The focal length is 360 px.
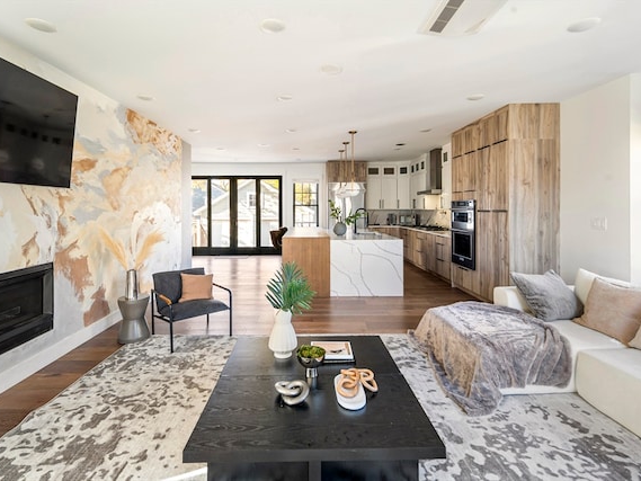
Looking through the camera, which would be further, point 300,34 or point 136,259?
point 136,259

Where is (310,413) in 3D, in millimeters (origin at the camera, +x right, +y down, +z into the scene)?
(-49, 806, 1689)

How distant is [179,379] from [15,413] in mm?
1051

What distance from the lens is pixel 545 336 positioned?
8.99ft

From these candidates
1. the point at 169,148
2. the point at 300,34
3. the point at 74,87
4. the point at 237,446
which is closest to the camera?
the point at 237,446

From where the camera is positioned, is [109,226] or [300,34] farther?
[109,226]

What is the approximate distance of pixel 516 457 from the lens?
6.56ft

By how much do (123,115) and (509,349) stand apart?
4867 millimetres

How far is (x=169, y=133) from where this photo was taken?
5923 mm

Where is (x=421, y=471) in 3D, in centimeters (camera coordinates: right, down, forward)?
(51, 118, 187)

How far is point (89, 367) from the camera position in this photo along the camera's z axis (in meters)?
3.11

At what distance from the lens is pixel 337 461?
5.11 ft

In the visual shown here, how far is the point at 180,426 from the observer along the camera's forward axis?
7.36ft

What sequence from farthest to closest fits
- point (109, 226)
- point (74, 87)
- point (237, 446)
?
point (109, 226), point (74, 87), point (237, 446)

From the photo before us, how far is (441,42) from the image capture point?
287 cm

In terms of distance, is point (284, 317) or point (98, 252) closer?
point (284, 317)

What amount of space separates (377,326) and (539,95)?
3.29 m

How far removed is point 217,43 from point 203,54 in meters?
0.28

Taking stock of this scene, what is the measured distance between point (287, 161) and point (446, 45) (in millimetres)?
7266

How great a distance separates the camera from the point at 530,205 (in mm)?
4819

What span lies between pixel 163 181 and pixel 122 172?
1230 mm

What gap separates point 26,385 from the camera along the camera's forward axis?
9.15ft

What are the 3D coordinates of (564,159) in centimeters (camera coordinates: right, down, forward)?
(303, -101, 461)
